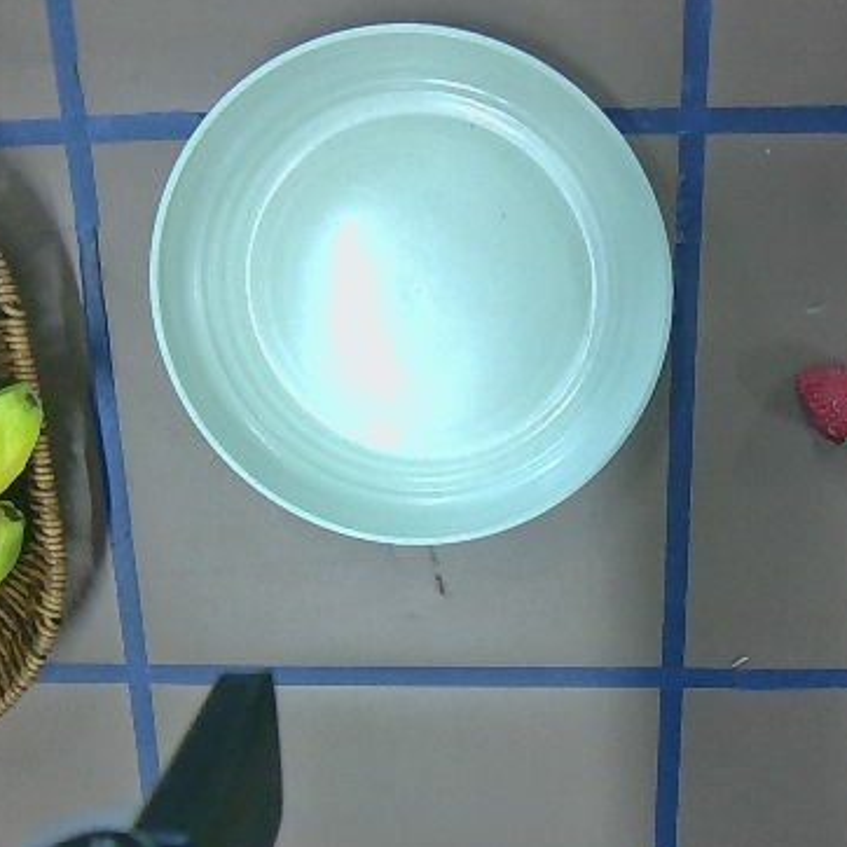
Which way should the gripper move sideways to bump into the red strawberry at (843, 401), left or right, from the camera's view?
right
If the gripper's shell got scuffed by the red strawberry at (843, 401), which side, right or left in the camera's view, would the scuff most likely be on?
right
